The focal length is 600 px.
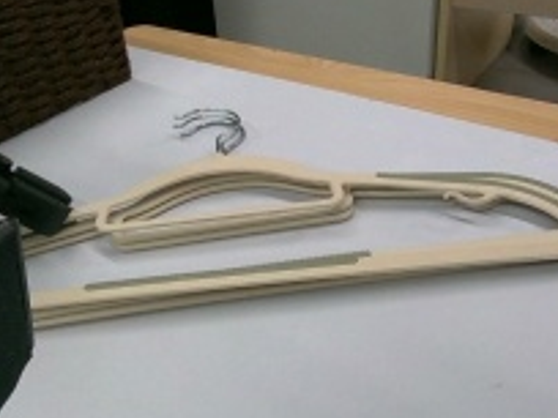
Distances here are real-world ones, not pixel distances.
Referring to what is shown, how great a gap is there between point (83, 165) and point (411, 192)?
0.25 metres

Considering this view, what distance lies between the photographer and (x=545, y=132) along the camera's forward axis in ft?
1.57

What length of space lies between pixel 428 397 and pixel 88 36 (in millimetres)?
425

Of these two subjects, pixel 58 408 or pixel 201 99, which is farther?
pixel 201 99

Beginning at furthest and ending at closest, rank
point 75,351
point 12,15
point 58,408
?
1. point 12,15
2. point 75,351
3. point 58,408

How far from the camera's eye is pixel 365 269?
1.079 ft

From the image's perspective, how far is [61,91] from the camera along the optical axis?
0.52m

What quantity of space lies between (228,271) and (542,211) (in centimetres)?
19.3

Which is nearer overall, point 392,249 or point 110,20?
point 392,249

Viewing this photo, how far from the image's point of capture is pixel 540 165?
0.41 meters

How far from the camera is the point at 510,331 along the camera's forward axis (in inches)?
11.64

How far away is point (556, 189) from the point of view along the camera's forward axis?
14.78 inches

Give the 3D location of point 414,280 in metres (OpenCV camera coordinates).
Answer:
(0.074, 0.039, 0.331)

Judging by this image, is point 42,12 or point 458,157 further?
point 42,12

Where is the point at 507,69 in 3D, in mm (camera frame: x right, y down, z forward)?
(715, -439, 1889)

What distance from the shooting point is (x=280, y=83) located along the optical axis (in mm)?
546

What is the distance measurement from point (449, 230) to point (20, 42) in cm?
36.7

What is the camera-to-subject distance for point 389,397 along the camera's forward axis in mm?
271

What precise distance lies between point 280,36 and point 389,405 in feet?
5.50

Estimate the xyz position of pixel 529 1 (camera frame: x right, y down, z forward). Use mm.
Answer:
(581, -485, 1399)

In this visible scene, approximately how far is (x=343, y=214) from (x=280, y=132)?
12.3 cm

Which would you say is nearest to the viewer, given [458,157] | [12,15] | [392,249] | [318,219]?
[392,249]

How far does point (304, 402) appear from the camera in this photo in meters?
0.27
